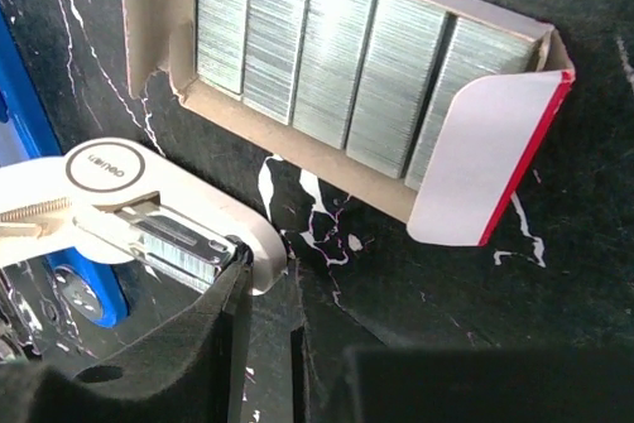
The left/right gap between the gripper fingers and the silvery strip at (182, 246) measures 0.022 meters left.
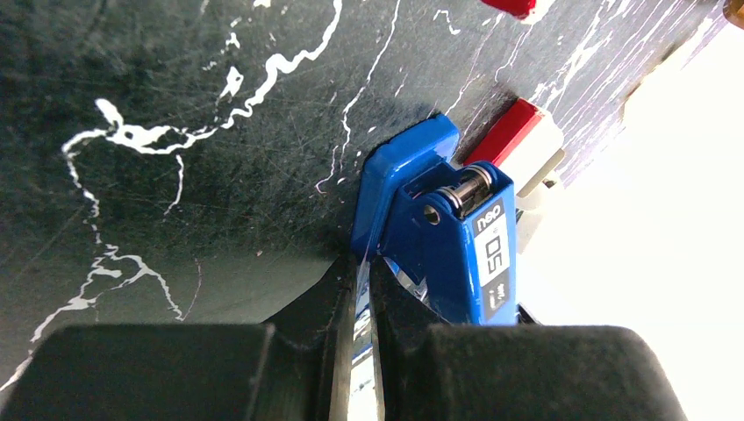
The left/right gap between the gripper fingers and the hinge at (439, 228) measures 0.023 meters right.
